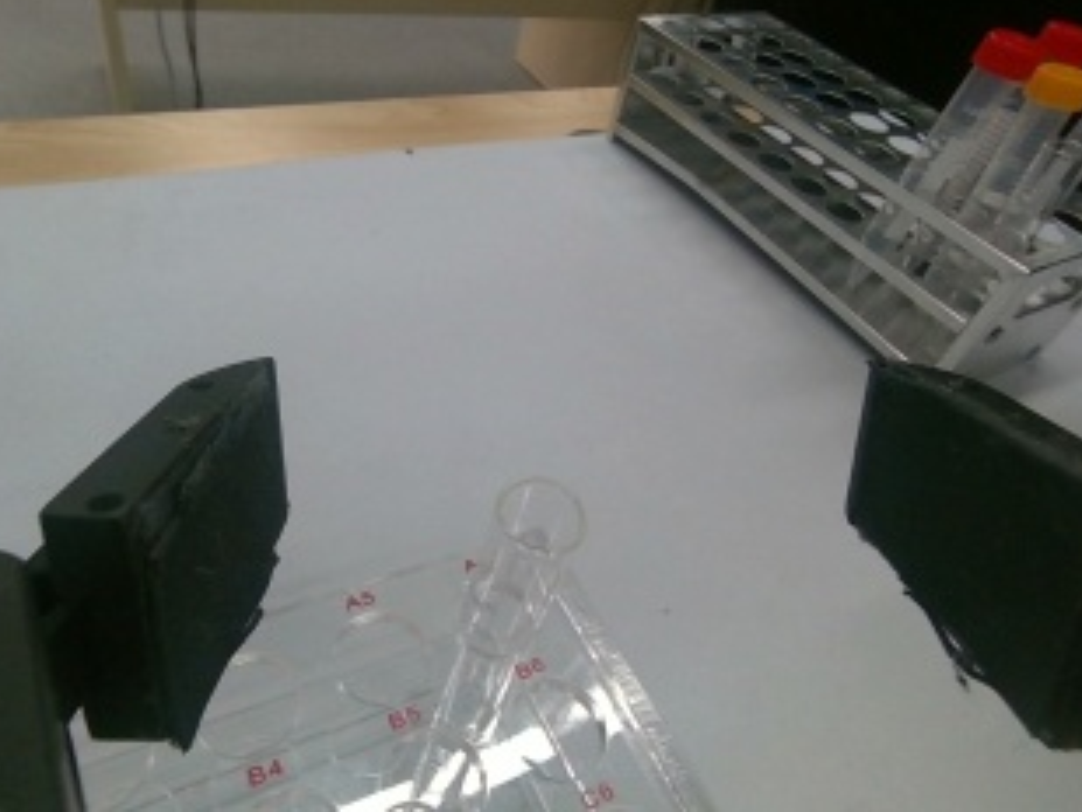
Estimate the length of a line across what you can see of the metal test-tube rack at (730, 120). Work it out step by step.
True span: about 25.6 cm
Edges: (627, 70), (1067, 322)
Span in the image = sqrt((1067 - 627)^2 + (322 - 70)^2) = 507 px
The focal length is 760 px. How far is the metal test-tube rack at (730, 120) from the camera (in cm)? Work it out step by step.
Depth = focal length * true span / span in the image = 760 * 25.6 / 507 = 38.4 cm
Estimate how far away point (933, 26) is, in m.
1.108
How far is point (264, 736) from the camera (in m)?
0.136
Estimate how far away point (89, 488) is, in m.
0.067
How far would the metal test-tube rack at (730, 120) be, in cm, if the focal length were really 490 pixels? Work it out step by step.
Depth = focal length * true span / span in the image = 490 * 25.6 / 507 = 24.7 cm
